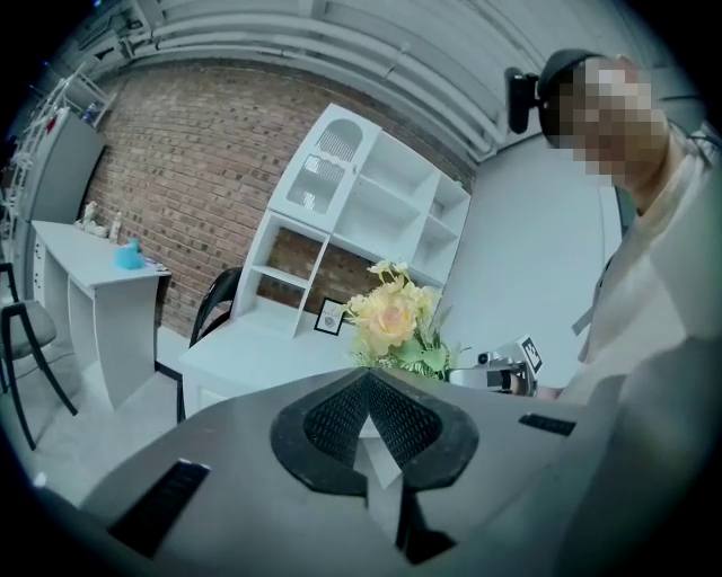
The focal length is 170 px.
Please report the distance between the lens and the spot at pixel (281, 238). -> 91.2 cm
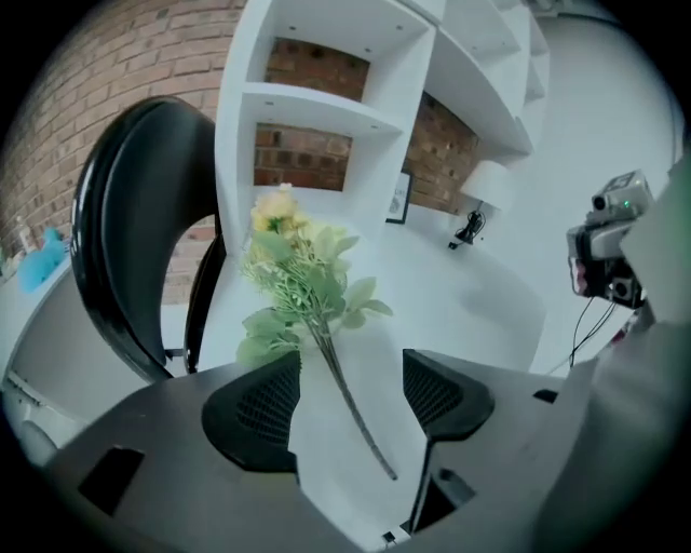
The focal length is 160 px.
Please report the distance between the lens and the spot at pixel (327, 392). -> 12.0 cm
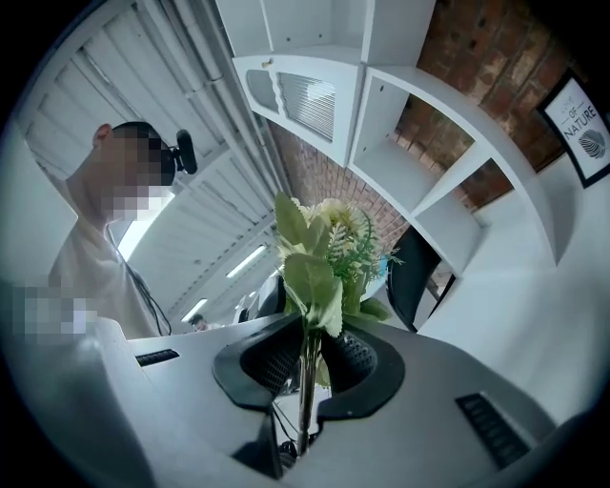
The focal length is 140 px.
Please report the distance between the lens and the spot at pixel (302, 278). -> 9.4 cm
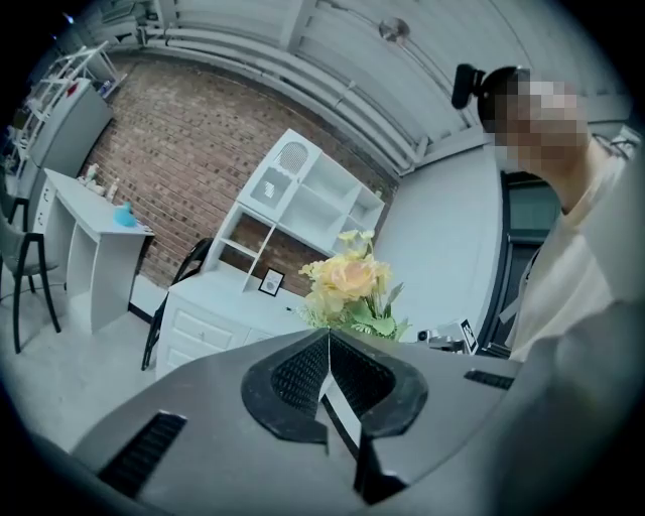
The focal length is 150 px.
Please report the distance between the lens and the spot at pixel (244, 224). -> 111.6 cm
